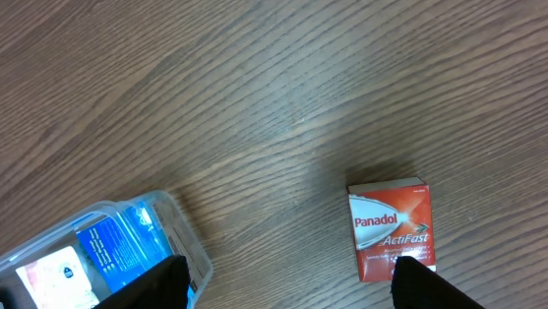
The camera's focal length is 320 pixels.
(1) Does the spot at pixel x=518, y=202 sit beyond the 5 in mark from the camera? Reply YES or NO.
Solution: YES
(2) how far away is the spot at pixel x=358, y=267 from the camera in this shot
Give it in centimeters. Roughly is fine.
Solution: About 29 cm
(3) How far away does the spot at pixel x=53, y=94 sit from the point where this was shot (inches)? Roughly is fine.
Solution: About 14 in
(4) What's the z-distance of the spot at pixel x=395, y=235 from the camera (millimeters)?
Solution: About 283 mm
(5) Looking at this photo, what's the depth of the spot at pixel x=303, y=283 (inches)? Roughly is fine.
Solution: About 13 in
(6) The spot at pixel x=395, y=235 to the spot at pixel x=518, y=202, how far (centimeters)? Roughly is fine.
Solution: About 13 cm
